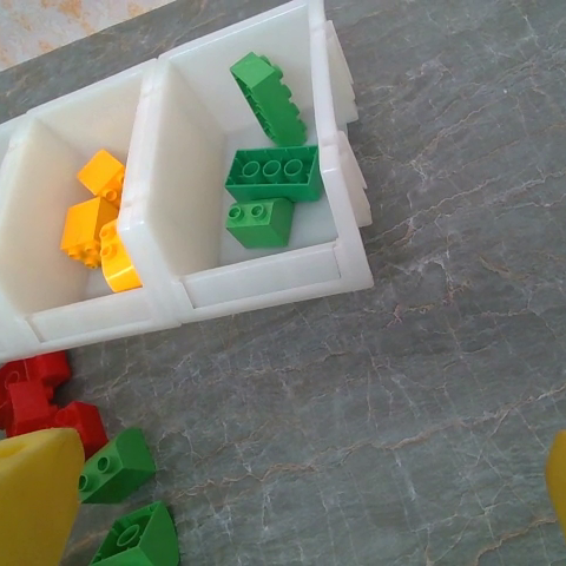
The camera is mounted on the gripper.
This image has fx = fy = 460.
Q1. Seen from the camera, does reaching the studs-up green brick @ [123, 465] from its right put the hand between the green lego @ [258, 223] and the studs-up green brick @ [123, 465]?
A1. yes

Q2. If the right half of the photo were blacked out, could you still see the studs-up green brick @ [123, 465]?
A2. yes

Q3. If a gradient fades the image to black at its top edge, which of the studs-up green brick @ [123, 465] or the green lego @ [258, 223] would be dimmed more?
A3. the green lego

